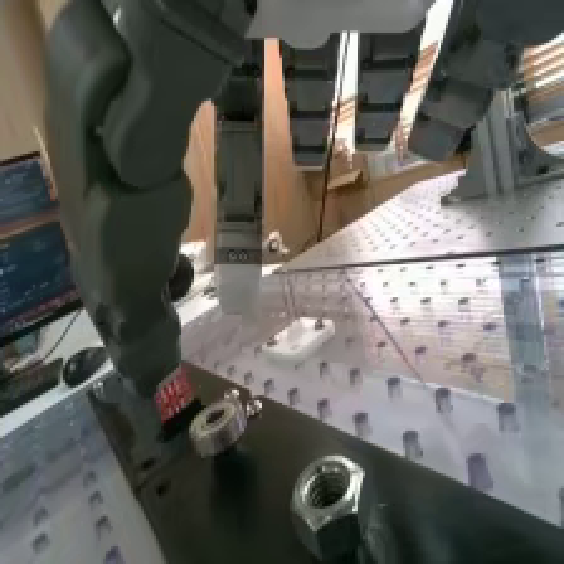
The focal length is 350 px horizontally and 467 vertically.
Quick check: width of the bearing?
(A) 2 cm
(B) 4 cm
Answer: A
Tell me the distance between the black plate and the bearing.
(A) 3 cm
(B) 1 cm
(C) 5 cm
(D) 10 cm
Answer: A
